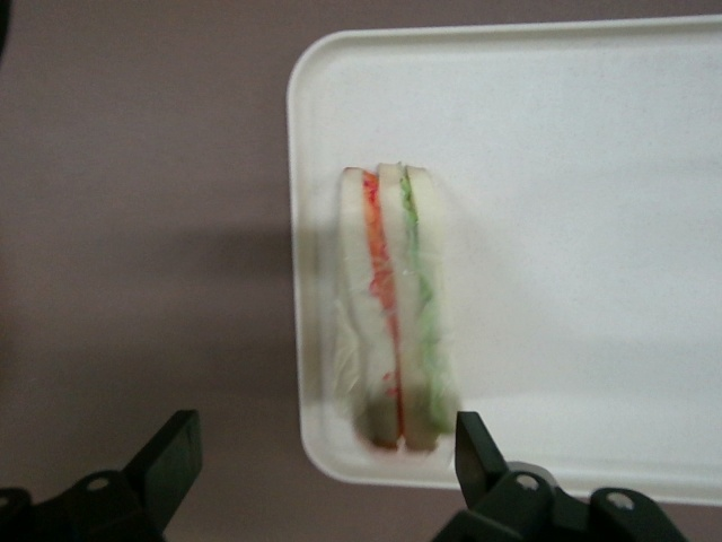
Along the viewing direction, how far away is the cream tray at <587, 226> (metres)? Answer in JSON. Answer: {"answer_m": 0.240}
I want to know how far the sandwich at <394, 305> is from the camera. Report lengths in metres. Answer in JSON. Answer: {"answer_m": 0.209}
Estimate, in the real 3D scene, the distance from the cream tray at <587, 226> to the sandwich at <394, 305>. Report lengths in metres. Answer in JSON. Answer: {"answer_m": 0.120}
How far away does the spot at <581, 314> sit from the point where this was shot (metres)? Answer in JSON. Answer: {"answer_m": 0.250}
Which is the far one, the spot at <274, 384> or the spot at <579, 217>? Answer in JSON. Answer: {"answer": "spot at <274, 384>"}
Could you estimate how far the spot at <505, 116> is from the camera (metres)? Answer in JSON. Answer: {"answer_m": 0.233}
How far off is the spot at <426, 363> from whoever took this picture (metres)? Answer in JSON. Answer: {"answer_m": 0.207}
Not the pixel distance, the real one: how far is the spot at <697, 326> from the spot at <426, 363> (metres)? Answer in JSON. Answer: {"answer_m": 0.164}
